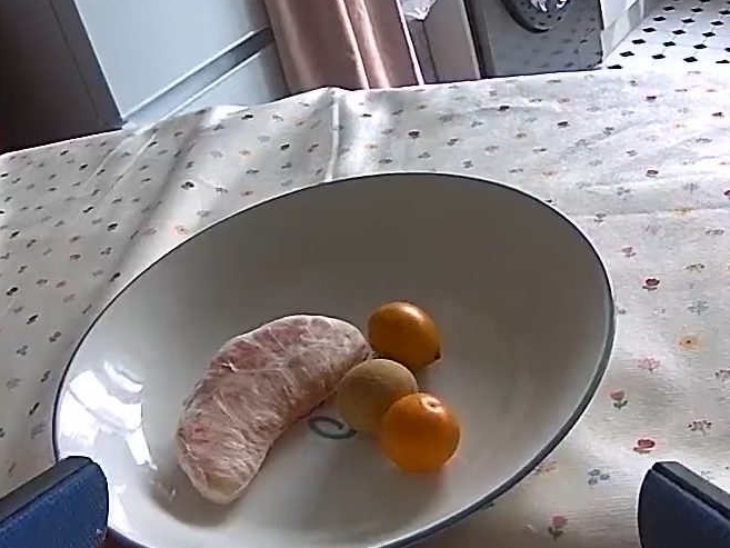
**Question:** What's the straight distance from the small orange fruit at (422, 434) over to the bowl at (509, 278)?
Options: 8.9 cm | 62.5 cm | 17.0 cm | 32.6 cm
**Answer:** 8.9 cm

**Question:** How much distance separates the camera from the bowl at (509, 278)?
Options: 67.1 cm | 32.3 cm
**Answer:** 32.3 cm

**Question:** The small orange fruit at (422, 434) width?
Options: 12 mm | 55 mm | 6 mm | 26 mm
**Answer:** 26 mm

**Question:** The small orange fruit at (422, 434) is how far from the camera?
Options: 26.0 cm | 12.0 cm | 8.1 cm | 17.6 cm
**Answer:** 26.0 cm

